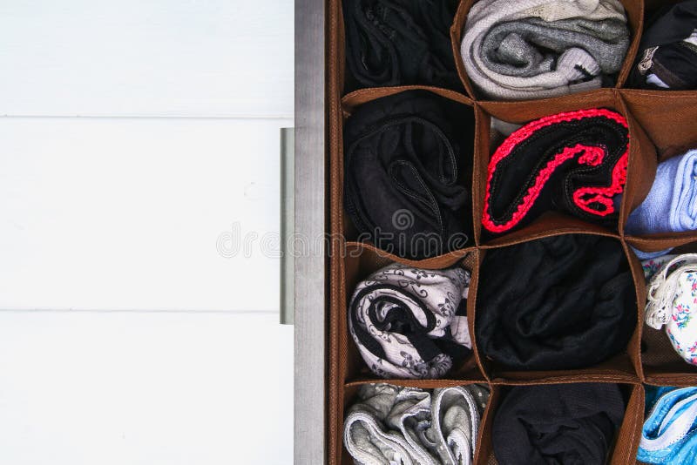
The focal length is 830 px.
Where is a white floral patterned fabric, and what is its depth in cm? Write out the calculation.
Position in the image: (411, 320)
Endpoints: (351, 334), (465, 308)
Size in the image = √((465 - 351)² + (334 - 308)²) = 117 px
True size ≈ 6.6 cm
Depth = focal length · true size / size in the image = 830 · 6.6 / 117 = 46.8 cm
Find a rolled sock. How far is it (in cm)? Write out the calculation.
Position in the image: (409, 174)
Endpoints: (404, 92), (416, 258)
Size in the image = √((416 - 404)² + (258 - 92)²) = 166 px
True size ≈ 9.2 cm
Depth = focal length · true size / size in the image = 830 · 9.2 / 166 = 46.0 cm
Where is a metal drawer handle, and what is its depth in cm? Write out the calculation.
Position in the image: (287, 225)
Endpoints: (287, 127), (287, 324)
Size in the image = 324 - 127 = 197 px
True size ≈ 11.4 cm
Depth = focal length · true size / size in the image = 830 · 11.4 / 197 = 48.0 cm
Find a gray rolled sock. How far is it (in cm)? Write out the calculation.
Position in the image: (556, 39)
Endpoints: (481, 50), (627, 39)
Size in the image = √((627 - 481)² + (50 - 39)²) = 146 px
True size ≈ 7.8 cm
Depth = focal length · true size / size in the image = 830 · 7.8 / 146 = 44.3 cm
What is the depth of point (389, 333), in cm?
46.6
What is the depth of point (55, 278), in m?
0.56
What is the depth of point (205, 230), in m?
0.56
